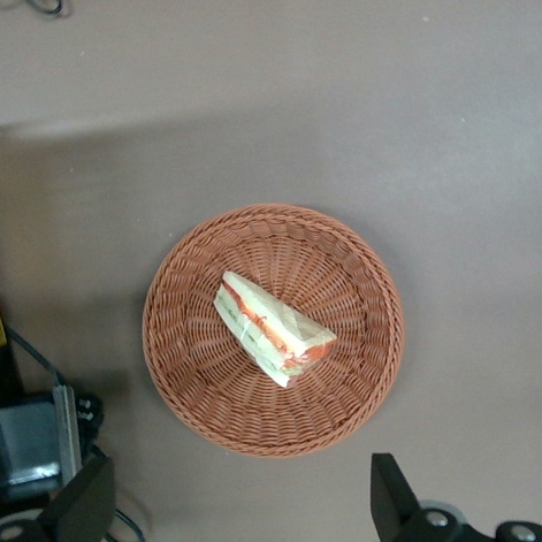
- How wide does the basket near x=190, y=390 measure?
A. 8.4 centimetres
B. 19.3 centimetres
C. 29.3 centimetres
D. 12.8 centimetres
- C
- Distance of the basket near x=190, y=390 from the lens?
A. 37.2 centimetres
B. 53.2 centimetres
- B
- What's the camera depth reading for the sandwich near x=274, y=328?
A. 83.1 centimetres
B. 47.2 centimetres
C. 146.3 centimetres
- B
- From the basket near x=190, y=390, how far is the sandwich near x=274, y=328?
A. 21.2 centimetres
B. 14.5 centimetres
- B
